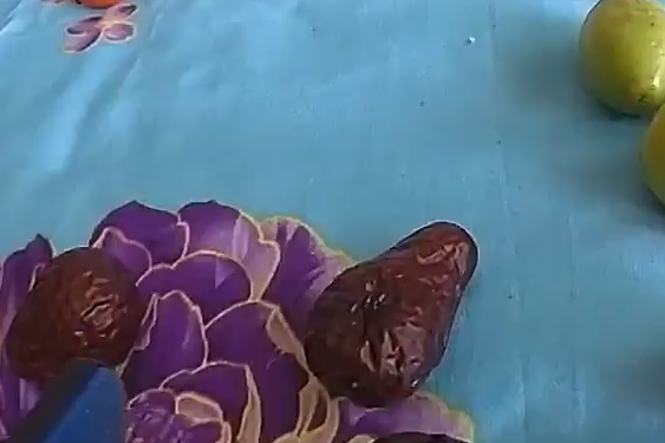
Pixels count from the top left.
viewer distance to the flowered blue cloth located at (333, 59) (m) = 0.27
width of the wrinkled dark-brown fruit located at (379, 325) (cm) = 3
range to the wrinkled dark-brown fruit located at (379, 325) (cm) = 17
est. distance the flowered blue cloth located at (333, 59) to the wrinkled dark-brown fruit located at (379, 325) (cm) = 13
